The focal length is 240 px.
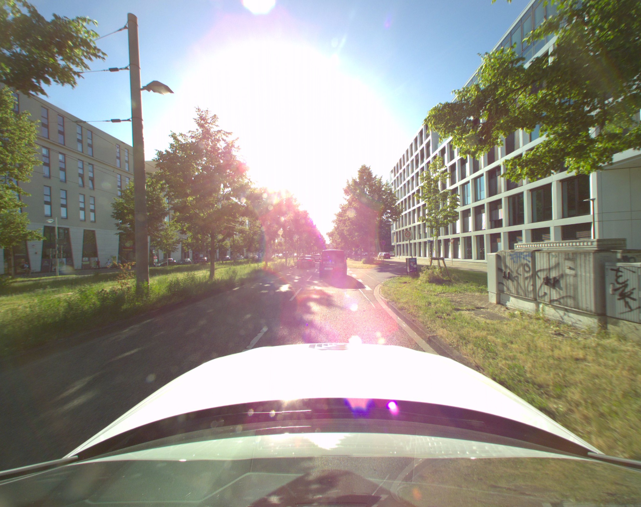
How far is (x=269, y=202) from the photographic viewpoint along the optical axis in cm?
2026

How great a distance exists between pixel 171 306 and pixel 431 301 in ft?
23.5

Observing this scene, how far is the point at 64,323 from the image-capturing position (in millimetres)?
4377

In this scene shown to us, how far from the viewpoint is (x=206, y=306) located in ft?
23.4

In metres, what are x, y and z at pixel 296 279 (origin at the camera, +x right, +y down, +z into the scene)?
(-1.66, 1.59, 14.22)

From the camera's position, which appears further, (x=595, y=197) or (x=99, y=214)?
(x=99, y=214)

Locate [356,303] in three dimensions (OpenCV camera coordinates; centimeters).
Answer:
(94, 155, 725)

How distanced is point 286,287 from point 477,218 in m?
27.4

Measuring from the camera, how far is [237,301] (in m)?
7.88

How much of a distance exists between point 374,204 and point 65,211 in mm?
48289

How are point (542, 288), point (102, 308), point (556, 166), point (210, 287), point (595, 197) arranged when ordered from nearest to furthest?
point (556, 166) → point (542, 288) → point (102, 308) → point (210, 287) → point (595, 197)

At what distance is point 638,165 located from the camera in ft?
48.9

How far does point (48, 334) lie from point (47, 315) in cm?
174

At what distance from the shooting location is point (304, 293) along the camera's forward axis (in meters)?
9.20

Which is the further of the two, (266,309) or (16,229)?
(16,229)

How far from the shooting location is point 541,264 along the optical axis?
5096mm

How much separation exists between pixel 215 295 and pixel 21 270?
34.7 metres

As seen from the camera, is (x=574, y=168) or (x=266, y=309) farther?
(x=266, y=309)

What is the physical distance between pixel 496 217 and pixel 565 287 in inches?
991

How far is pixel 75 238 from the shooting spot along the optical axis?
39.4 m

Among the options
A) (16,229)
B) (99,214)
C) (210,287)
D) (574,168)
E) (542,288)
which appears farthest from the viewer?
(99,214)

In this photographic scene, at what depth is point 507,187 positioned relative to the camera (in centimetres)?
2357

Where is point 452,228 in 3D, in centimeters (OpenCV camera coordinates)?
(1827, -329, 3445)
